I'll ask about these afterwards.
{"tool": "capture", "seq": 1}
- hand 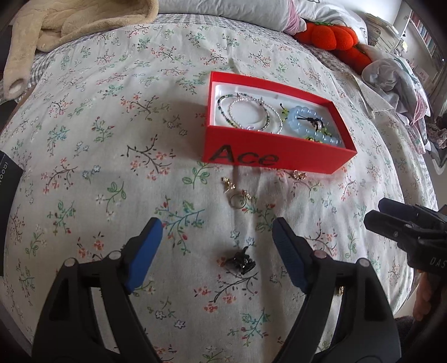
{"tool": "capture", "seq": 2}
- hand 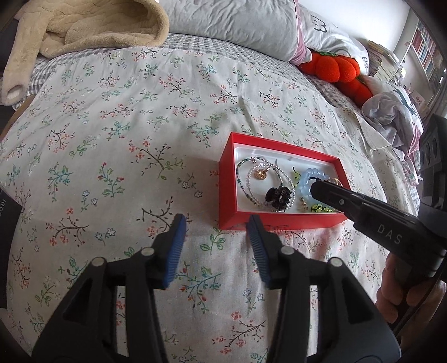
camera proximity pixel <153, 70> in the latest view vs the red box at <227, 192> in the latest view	red box at <227, 192> in the latest view
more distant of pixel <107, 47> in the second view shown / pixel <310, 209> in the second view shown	pixel <107, 47> in the second view shown
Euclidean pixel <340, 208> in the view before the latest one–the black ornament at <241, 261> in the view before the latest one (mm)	152
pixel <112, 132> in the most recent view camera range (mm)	208
